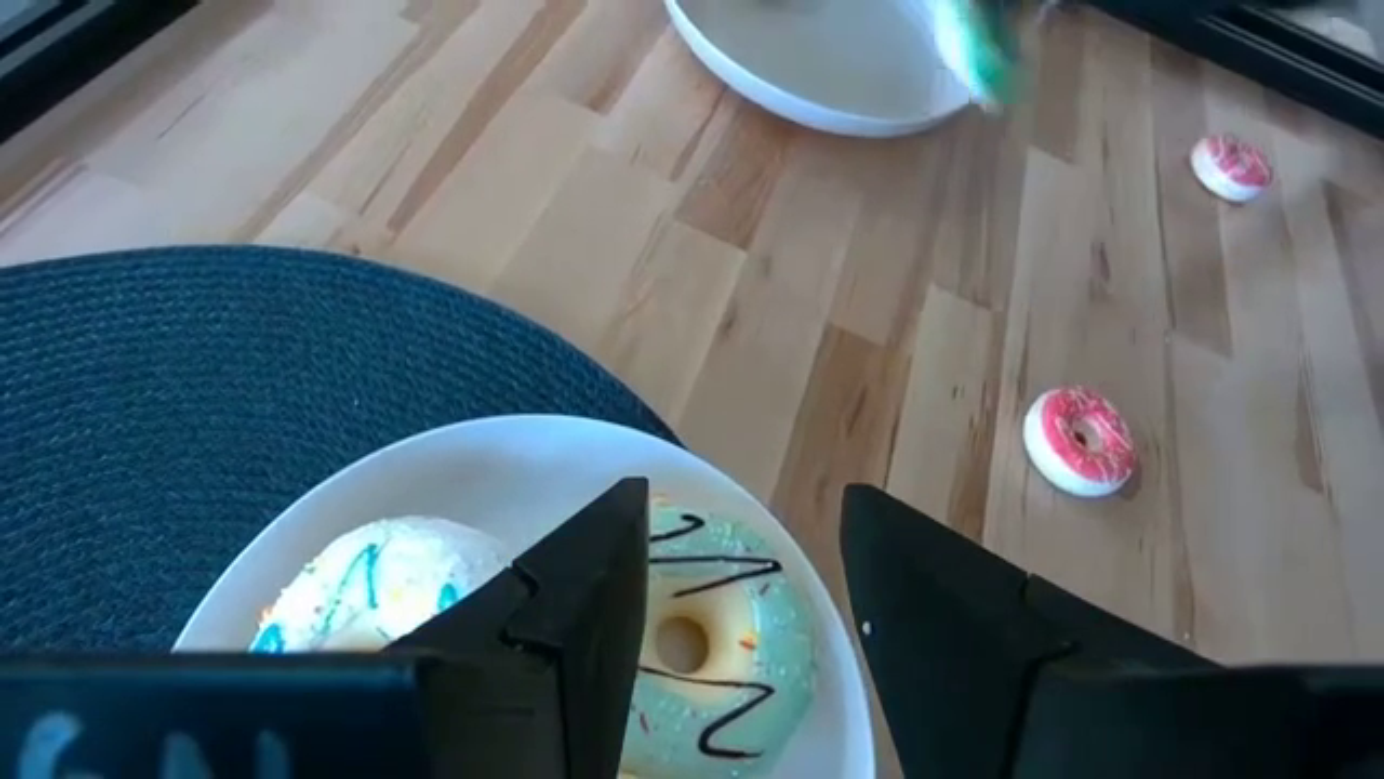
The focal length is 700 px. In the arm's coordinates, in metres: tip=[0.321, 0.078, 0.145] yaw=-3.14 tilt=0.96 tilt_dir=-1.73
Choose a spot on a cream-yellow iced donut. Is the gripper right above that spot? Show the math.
Cream-yellow iced donut: pixel (710, 641)
Going straight down, the gripper lands at: (629, 697)
Error right in the picture: about 0.021 m
Error up in the picture: about 0.013 m
Picture right, in the arm's axes = (cos(yaw), sin(yaw)) = (cos(-3.14), sin(-3.14)) = (-1.000, -0.002)
Picture up, in the arm's axes = (-sin(yaw), cos(yaw)) = (0.002, -1.000)
Move = error right * picture right + error up * picture up = 0.021 * (-1.000, -0.002) + 0.013 * (0.002, -1.000) = (-0.021, -0.013) m
Goal = tip + move = (0.321, 0.078) + (-0.021, -0.013) = (0.300, 0.065) m
Length of the move = sqrt((-0.021)^2 + (-0.013)^2) = 0.025 m
Lined up (within 0.02 m)? 0.025 >= 0.02, so no
